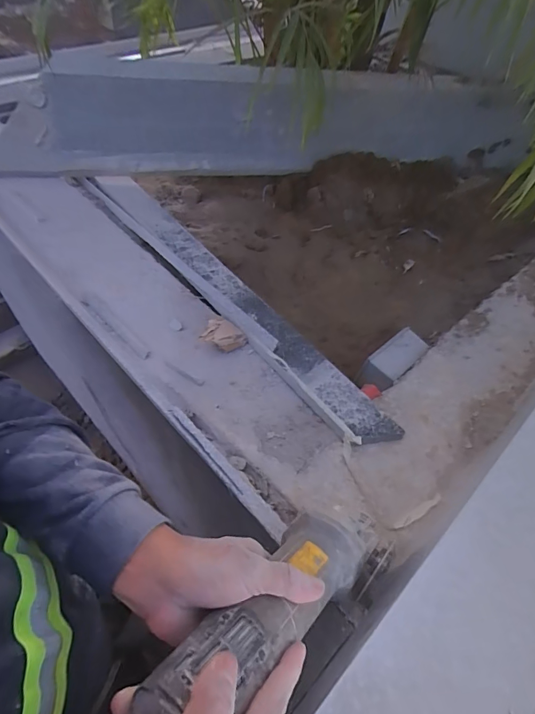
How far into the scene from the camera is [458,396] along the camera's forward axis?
1.919ft

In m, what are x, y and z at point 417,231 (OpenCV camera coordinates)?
(0.344, -0.288, 0.912)

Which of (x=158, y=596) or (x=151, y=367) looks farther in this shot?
(x=151, y=367)

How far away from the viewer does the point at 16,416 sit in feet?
1.074

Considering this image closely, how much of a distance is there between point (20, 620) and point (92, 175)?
0.860 m

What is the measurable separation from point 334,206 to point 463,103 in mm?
403

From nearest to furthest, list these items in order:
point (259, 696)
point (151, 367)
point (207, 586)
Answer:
point (259, 696) < point (207, 586) < point (151, 367)

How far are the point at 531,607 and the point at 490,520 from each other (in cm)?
6.9

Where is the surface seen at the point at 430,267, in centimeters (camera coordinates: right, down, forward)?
(35.3, -19.3, 86.3)

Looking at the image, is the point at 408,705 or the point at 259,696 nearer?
the point at 259,696

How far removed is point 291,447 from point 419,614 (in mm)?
230

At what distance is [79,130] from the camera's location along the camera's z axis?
0.818 metres

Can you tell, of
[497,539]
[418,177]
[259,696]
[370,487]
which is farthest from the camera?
[418,177]

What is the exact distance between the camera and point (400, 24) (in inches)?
32.35

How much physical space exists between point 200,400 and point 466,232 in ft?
2.398

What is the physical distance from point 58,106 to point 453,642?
1.025m

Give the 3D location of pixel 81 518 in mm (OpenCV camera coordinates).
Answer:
(-135, 117, 289)

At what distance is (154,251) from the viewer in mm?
747

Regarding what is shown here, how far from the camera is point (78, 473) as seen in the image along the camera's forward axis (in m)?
0.311

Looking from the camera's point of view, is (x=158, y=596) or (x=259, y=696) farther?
(x=158, y=596)

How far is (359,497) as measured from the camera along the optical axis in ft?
1.584

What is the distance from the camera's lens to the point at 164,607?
0.273m

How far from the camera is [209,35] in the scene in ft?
4.360
